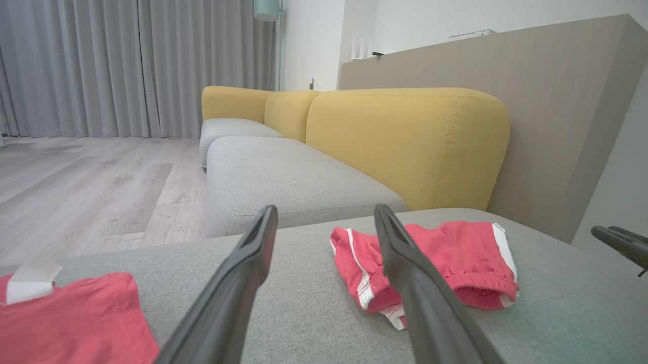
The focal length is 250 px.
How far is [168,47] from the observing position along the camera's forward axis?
2801 millimetres

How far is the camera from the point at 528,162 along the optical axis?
768 mm

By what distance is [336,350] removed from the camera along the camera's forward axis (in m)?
0.211

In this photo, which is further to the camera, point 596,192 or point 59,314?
point 596,192

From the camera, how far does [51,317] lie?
161mm

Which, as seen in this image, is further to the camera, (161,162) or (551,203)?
(161,162)

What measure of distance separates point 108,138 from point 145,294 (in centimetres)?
350.1

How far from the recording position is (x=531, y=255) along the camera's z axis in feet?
1.337

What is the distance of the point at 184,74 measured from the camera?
2957 millimetres

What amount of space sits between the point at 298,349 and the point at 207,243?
227 mm

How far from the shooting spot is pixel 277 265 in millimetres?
315

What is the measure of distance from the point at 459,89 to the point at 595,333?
2.268 ft

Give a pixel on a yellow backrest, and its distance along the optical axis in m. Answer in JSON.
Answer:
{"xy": [405, 141], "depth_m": 0.818}

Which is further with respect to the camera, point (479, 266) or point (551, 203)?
point (551, 203)

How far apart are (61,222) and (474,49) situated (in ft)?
6.100

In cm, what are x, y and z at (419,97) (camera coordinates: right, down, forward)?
(31.3, -31.6, 80.3)

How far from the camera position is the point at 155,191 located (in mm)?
1453

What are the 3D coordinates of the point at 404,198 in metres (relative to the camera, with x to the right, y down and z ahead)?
(0.266, 0.017, 0.823)
